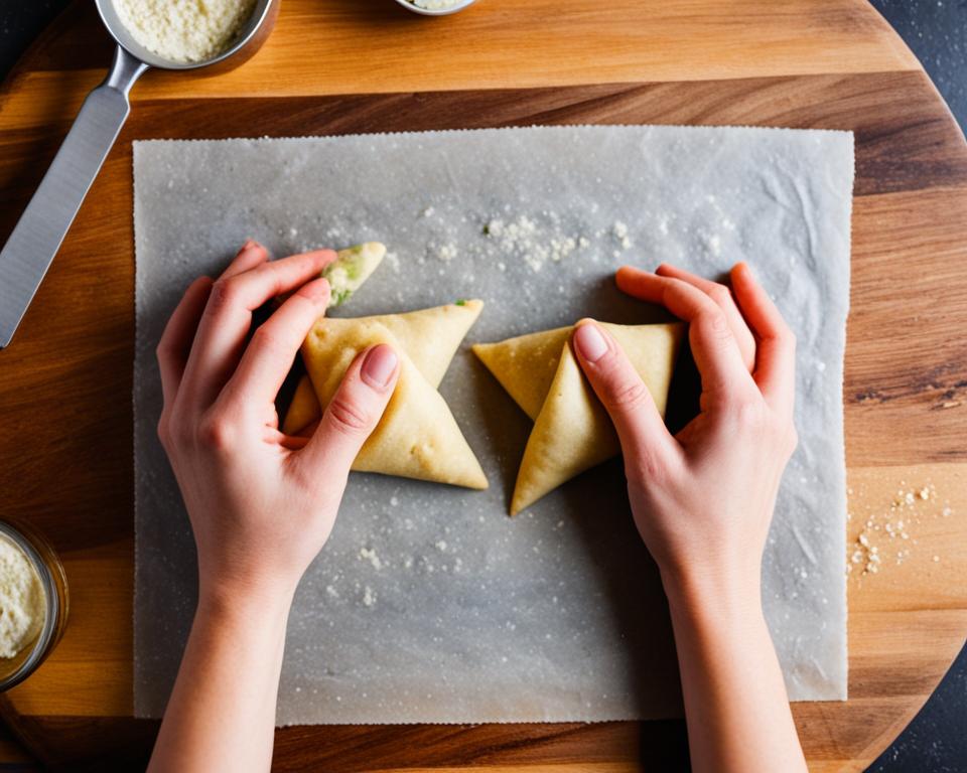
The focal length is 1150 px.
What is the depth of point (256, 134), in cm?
54.2
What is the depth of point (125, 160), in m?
0.55
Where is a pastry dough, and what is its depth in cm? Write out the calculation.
Pixel: (572, 400)
Edges: (512, 500), (679, 323)
Size in pixels = √((679 − 512)² + (500 − 323)²) = 243 px
Real size ≈ 11.2 cm
Distance = focal length × real size / size in pixels = 1150 × 11.2 / 243 = 53.0 cm
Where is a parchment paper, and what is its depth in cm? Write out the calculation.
Pixel: (532, 268)
Edges: (139, 670), (849, 162)
Size in pixels = √((849 − 139)² + (670 − 162)²) = 873 px
Real size ≈ 41.3 cm
Distance = focal length × real size / size in pixels = 1150 × 41.3 / 873 = 54.4 cm
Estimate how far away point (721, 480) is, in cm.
50.6
